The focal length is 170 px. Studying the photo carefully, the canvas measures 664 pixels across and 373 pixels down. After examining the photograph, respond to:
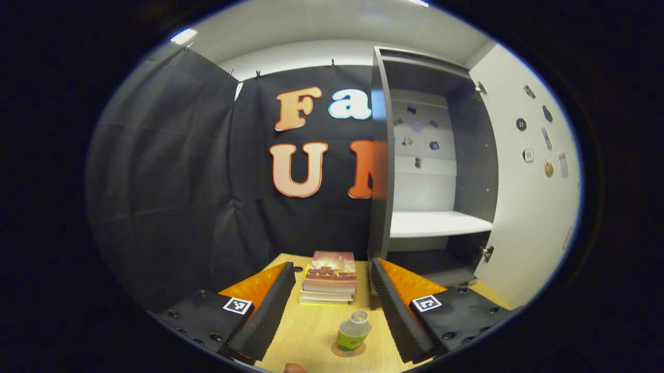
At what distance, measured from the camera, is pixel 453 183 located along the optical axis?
0.57 meters

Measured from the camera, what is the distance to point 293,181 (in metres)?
0.84

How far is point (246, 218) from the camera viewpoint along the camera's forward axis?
857 millimetres

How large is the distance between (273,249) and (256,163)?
0.60 m

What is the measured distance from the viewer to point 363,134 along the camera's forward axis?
2.571 feet

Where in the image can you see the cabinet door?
[524, 207]

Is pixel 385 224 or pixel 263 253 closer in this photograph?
pixel 385 224

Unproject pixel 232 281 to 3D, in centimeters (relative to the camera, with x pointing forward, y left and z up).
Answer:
(68.4, 56.4, -60.5)

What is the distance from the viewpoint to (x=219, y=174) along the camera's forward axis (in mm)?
747

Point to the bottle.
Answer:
(353, 332)

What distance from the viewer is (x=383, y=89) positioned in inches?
13.28

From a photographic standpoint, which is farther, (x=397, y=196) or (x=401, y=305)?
(x=397, y=196)

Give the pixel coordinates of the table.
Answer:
(311, 336)

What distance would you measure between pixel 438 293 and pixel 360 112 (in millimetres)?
906

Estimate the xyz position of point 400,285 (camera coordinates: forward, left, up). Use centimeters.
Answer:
(9.4, -5.1, -8.0)

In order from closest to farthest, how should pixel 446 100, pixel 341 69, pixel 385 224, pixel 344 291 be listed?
pixel 385 224 < pixel 344 291 < pixel 446 100 < pixel 341 69

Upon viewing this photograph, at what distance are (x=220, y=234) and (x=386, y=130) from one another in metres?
0.90

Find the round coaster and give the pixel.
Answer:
[347,353]

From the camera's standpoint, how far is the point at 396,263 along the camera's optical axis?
1.652 ft

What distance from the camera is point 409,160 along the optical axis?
0.59 metres

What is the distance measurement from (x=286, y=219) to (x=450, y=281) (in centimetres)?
80.8
